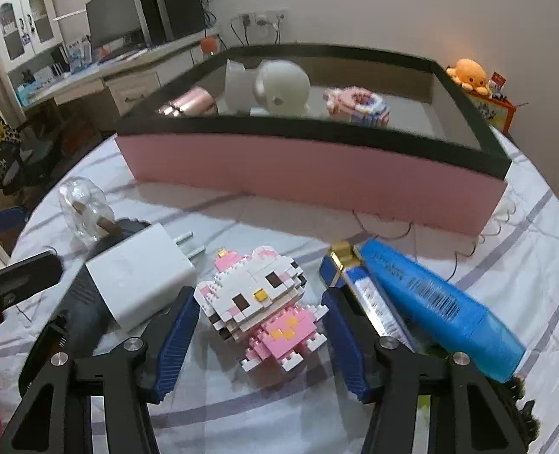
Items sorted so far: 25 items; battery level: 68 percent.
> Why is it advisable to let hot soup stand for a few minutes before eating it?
Letting it cool helps to prevent burning one's mouth.
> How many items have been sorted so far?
25 items
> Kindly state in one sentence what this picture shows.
The picture shows a gripper close to an assortment of small objects on a light table, with an open container behind them.
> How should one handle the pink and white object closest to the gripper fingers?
Grip it gently by its sides.
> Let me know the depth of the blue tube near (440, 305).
About 0.096 m
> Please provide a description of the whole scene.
Several small objects lie on a pale tabletop, including a pink and white item near two dark gripper fingers, a white block-like item and a blue item. Behind them stands a pink container with a black rim, holding a few more objects. Other furniture and an orange toy-like figure appear blurred in the background.
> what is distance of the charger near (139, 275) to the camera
About 0.115 m
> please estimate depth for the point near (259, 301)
About 0.096 m
